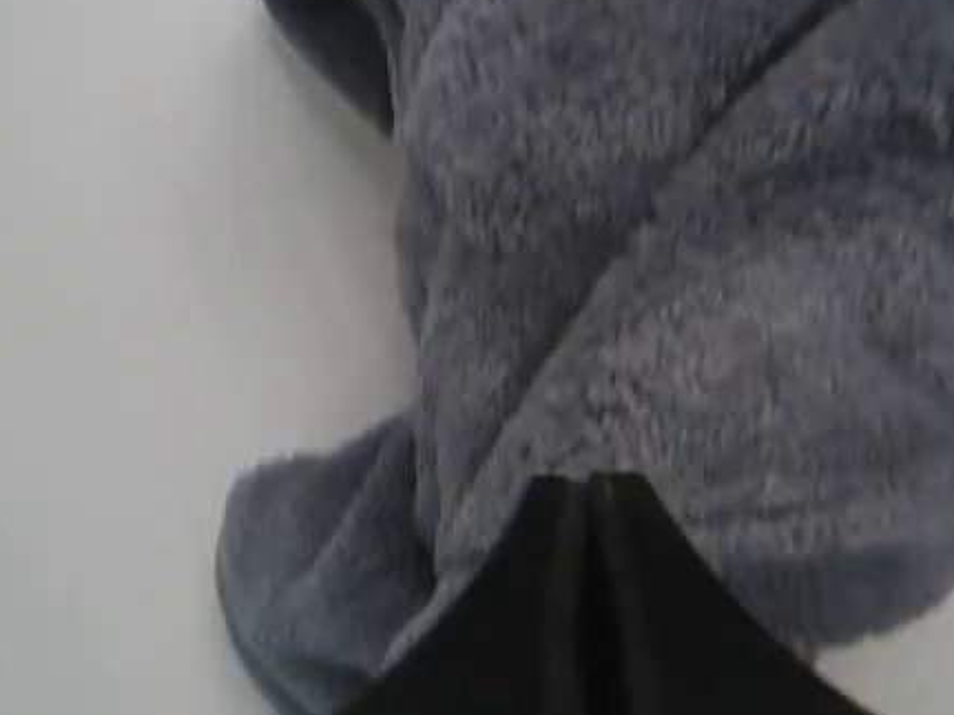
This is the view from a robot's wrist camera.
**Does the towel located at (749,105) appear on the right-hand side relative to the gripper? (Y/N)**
Y

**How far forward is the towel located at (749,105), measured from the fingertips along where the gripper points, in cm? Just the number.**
7

